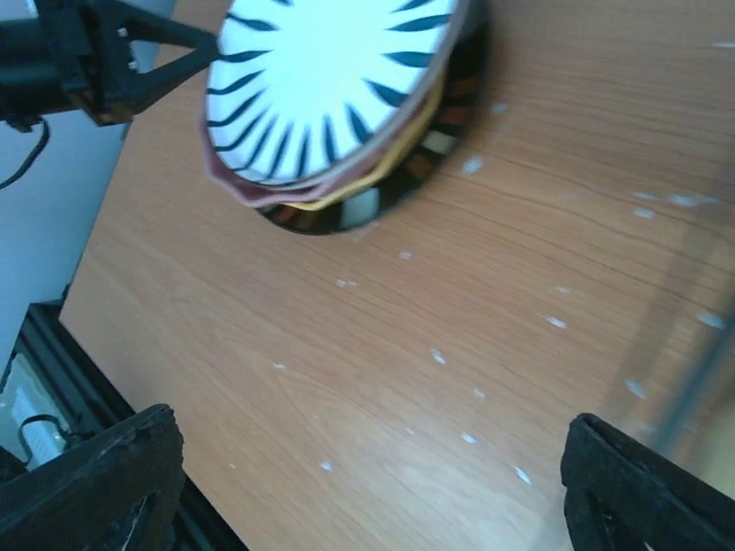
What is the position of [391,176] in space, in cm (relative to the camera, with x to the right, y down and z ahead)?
(1.5, -6.3, 29.1)

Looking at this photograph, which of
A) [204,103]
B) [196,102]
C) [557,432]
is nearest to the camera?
[557,432]

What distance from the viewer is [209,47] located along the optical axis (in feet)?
1.07

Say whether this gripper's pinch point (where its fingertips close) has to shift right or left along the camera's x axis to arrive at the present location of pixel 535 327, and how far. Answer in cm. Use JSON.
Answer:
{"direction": "right", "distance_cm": 9.2}

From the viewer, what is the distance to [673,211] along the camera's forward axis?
221 millimetres

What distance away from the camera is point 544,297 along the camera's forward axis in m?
0.25

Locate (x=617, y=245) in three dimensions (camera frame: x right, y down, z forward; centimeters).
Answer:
(13.1, -1.5, 23.3)

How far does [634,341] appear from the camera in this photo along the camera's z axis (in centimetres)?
22.3

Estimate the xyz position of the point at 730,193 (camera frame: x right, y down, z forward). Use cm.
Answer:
(17.2, -3.8, 21.0)

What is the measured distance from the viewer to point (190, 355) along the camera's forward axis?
0.41m

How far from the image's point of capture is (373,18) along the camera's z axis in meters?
0.26

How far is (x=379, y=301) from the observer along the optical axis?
1.004 ft

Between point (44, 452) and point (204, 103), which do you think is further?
point (44, 452)

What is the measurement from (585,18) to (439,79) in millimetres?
90

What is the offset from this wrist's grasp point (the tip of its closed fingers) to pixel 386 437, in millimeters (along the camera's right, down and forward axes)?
(11, 74, 194)

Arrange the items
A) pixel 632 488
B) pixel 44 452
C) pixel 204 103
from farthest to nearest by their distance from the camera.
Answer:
pixel 44 452, pixel 204 103, pixel 632 488

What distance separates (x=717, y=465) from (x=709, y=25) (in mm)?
213

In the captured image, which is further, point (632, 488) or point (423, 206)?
point (423, 206)

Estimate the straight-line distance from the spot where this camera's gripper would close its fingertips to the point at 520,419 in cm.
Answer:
18.0

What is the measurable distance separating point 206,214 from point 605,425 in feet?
1.31

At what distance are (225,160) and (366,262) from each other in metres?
0.12

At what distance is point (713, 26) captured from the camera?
0.730 ft

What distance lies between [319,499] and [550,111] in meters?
0.29

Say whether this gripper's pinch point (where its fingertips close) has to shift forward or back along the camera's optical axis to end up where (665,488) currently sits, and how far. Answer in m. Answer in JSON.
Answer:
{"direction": "back", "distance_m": 0.033}

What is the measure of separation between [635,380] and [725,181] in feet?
0.34

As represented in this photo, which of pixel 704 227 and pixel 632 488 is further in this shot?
pixel 704 227

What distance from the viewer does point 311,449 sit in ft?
1.05
